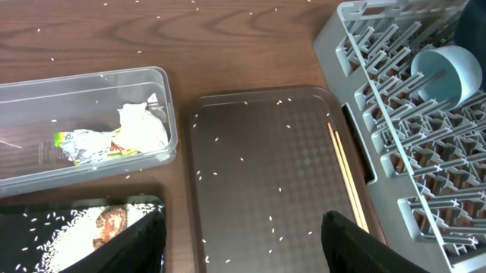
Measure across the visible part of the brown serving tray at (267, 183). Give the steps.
Physical span ≈ 30.1 cm
Opposite edges: (191, 190), (362, 174)
Span in the image = √((362 − 191)² + (190 − 174)²) = 172 px
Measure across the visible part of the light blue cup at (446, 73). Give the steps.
Physical span ≈ 10.5 cm
Opposite edges: (438, 47), (457, 105)
Span in the image = √((457 − 438)² + (105 − 47)²) = 61 px
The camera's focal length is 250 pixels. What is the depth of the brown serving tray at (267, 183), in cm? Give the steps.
Distance = focal length × physical span / span in the image = 250 × 30.1 / 172 = 43.8 cm
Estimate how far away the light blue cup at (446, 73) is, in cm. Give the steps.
Distance = focal length × physical span / span in the image = 250 × 10.5 / 61 = 43.0 cm
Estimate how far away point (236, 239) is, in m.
0.382
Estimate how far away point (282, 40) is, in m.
0.524
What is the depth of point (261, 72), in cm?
49.1
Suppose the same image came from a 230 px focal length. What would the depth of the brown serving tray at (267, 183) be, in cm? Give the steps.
Distance = focal length × physical span / span in the image = 230 × 30.1 / 172 = 40.2 cm
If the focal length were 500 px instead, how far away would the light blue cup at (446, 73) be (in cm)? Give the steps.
Distance = focal length × physical span / span in the image = 500 × 10.5 / 61 = 86.1 cm
